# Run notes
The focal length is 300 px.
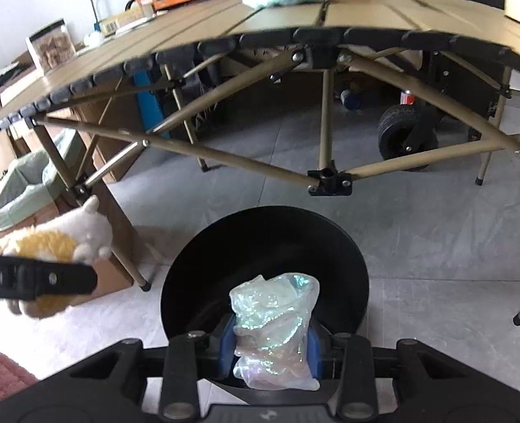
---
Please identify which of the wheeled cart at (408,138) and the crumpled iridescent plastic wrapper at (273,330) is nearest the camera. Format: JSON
{"result": "crumpled iridescent plastic wrapper"}
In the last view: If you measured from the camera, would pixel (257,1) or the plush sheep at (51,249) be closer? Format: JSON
{"result": "plush sheep at (51,249)"}
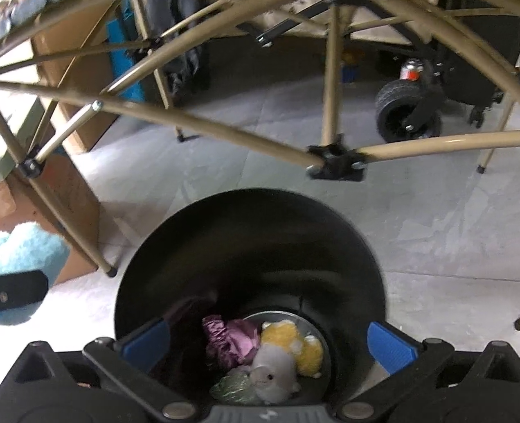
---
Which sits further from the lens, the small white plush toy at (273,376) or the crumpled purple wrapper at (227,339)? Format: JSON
{"result": "crumpled purple wrapper"}
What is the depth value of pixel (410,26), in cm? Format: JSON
{"result_cm": 52}
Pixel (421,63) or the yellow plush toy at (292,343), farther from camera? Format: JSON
{"result": "pixel (421,63)"}
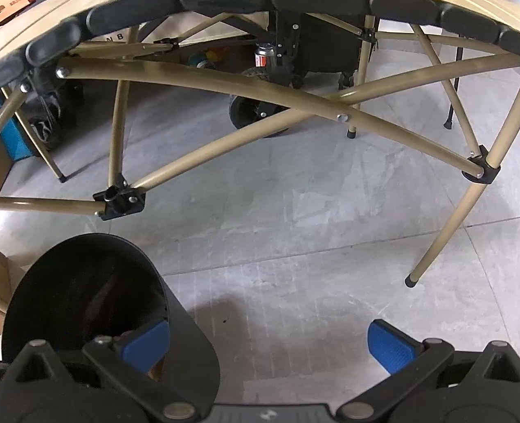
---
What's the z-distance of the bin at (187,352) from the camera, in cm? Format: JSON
{"result_cm": 27}
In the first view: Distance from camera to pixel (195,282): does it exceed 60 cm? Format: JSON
{"result": false}
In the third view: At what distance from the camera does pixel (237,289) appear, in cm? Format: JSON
{"result_cm": 54}
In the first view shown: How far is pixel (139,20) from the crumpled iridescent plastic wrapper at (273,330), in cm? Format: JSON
{"result_cm": 71}
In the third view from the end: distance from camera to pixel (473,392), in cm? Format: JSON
{"result_cm": 5}
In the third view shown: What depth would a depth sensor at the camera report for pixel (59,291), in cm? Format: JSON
{"result_cm": 31}
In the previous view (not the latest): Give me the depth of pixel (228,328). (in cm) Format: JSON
{"result_cm": 39}
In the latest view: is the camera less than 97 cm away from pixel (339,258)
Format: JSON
{"result": true}
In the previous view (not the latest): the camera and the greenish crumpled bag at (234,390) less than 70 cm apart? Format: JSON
{"result": true}
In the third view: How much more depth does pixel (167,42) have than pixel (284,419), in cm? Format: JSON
{"result_cm": 47}
